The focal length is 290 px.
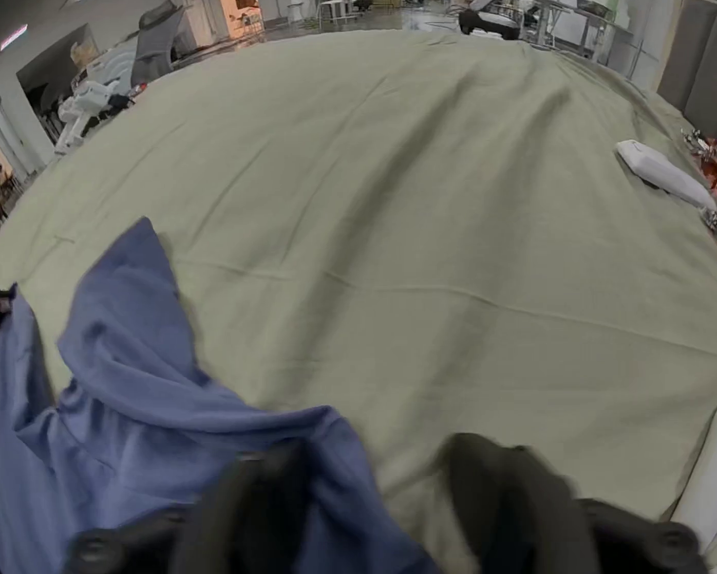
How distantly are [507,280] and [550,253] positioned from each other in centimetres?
3.5

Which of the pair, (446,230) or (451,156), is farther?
(451,156)

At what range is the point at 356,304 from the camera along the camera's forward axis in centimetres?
13.2

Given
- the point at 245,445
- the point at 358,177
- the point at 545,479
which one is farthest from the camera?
the point at 358,177

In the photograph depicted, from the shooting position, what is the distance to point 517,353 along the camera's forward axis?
109 mm

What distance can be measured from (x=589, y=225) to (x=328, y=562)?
22.4 cm

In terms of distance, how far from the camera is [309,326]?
13.0cm

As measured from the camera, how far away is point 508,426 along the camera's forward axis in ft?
0.309

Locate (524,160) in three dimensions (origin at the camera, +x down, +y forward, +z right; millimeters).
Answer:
(-96, 179, 119)

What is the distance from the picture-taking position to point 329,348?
123 mm

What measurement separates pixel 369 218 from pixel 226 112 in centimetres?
28.6

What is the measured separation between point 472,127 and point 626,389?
216 millimetres

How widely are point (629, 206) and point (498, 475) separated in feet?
0.704

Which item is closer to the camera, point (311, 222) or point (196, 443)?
point (196, 443)

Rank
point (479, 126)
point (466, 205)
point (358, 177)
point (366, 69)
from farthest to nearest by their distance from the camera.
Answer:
point (366, 69)
point (479, 126)
point (358, 177)
point (466, 205)

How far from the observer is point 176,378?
0.414ft

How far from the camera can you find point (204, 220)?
18.4cm

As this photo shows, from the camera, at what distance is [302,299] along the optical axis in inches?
5.42

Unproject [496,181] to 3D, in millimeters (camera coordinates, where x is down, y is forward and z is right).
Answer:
(-70, 167, 87)

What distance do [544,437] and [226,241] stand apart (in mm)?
194

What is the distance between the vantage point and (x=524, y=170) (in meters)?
0.172

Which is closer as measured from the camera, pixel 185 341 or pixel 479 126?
pixel 185 341

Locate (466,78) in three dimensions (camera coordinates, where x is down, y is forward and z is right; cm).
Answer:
(-25.6, 28.2, 12.3)
